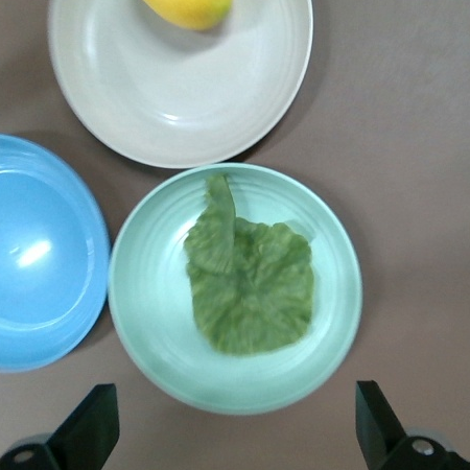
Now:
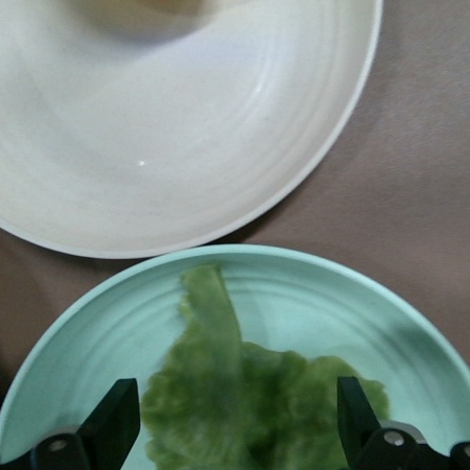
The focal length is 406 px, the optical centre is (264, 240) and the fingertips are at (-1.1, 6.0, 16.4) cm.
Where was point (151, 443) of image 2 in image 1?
[189, 263]
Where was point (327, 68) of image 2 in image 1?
[285, 72]
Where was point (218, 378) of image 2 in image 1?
[223, 234]
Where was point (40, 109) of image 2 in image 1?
[130, 86]
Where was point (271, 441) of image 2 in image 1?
[248, 267]
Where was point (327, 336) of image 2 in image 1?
[281, 215]
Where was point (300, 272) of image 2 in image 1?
[267, 180]
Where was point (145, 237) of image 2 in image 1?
[187, 158]
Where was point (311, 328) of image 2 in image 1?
[273, 210]
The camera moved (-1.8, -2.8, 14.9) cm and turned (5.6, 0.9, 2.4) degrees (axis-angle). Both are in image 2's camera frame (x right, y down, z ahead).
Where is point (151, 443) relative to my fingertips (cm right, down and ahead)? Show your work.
Same point in image 1: (189, 263)
Lens distortion: small
Without the rotation = (189, 263) rotated by (-5.6, -0.9, -2.4) degrees = (183, 307)
Parallax in y = 307 − 443 = -136 px
Pixels from centre = 307 − 240 = 67 px
Depth = (focal length × move down − pixels from centre × move ahead) / parallax = (406 × (-2.8) − 67 × 14.9) / (-136) = (-1136.8 − 998.3) / (-136) = -2135.1 / (-136) = 15.7 cm
Right of the camera = (x − centre x) × depth / focal length = (151 − 264) × 15.7 / 406 = -4.4 cm
Down from the camera = (y − centre y) × depth / focal length = (443 − 240) × 15.7 / 406 = 7.8 cm
From the fingertips = (right, down, depth) − fingertips = (-4.4, 7.8, 15.7) − (-1.1, 6.0, 16.4) = (-3.3, 1.8, -0.7) cm
Would closing now pinch that exact spot? no
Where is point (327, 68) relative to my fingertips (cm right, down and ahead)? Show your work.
Same point in image 1: (285, 72)
Lens distortion: small
Without the rotation = (285, 72) rotated by (-5.6, -0.9, -2.4) degrees = (272, 116)
Parallax in x = 272 − 327 = -55 px
Pixels from centre = 272 − 264 = 8 px
Depth = (focal length × move right − pixels from centre × move ahead) / parallax = (406 × (-1.8) − 8 × 14.9) / (-55) = (-730.8 − 119.2) / (-55) = -850 / (-55) = 15.5 cm
Right of the camera = (x − centre x) × depth / focal length = (327 − 264) × 15.5 / 406 = 2.4 cm
Down from the camera = (y − centre y) × depth / focal length = (68 − 240) × 15.5 / 406 = -6.6 cm
From the fingertips = (right, down, depth) − fingertips = (2.4, -6.6, 15.5) − (-1.1, 6.0, 16.4) = (3.5, -12.6, -0.9) cm
Would closing now pinch that exact spot? no
